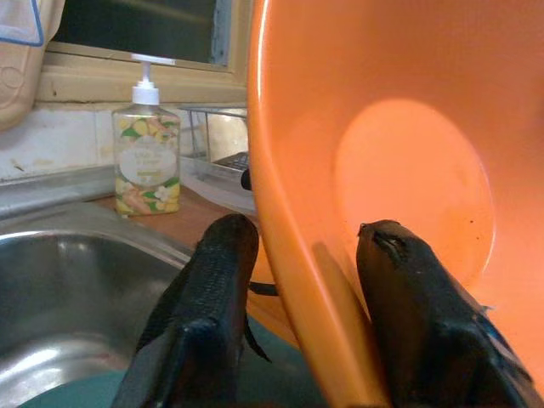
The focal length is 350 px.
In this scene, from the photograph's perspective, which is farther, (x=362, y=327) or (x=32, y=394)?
(x=32, y=394)

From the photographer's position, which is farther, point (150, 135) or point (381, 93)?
point (150, 135)

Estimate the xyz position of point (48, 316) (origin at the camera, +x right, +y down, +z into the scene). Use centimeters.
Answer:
(-23.7, 11.7, 35.7)

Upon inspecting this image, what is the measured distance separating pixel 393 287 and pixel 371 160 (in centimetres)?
7.0

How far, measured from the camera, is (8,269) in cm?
32.8

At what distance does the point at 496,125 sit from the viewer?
0.148 meters

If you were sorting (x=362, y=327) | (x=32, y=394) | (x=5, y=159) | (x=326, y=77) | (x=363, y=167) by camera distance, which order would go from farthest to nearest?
(x=5, y=159) > (x=32, y=394) > (x=363, y=167) > (x=326, y=77) > (x=362, y=327)

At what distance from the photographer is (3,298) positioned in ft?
1.084

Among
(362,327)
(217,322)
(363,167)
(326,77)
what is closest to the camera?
(217,322)

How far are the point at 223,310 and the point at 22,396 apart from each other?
379 millimetres

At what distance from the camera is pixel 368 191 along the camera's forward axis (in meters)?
0.129

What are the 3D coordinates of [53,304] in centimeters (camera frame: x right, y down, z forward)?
(-23.1, 10.5, 35.6)

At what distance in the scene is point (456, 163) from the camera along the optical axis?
0.154 m

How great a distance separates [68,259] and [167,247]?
0.343 ft

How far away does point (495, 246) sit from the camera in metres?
0.151

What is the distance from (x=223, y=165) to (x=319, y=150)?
457 millimetres

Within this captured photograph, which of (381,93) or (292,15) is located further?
(381,93)

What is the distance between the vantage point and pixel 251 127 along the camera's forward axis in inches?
2.89

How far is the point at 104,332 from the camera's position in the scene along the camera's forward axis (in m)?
0.374

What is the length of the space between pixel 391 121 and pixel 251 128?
0.288 feet

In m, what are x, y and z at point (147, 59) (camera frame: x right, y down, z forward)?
(-0.142, -0.160, 0.378)

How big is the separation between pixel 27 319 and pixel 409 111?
40.1cm

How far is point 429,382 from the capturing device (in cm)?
6.3
